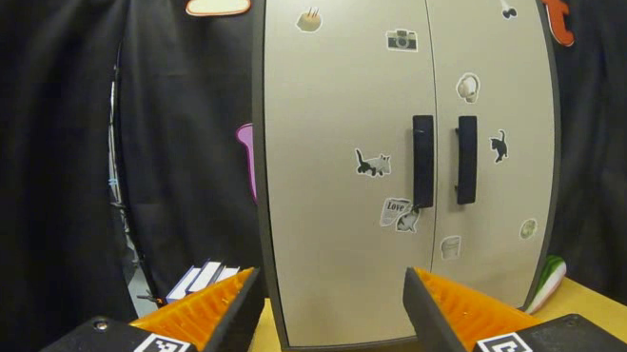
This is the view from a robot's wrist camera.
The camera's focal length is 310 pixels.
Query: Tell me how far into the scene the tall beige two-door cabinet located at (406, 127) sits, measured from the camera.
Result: Its depth is about 39.1 centimetres.
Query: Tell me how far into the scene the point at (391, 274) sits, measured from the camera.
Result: Its depth is about 43.7 centimetres.
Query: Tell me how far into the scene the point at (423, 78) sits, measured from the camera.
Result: Its depth is about 38.0 centimetres.
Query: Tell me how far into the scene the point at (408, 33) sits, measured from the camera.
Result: Its depth is about 36.8 centimetres.
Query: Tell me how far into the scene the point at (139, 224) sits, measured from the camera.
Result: Its depth is about 70.9 centimetres.
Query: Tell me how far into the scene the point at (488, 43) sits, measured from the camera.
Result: Its depth is about 36.9 centimetres.
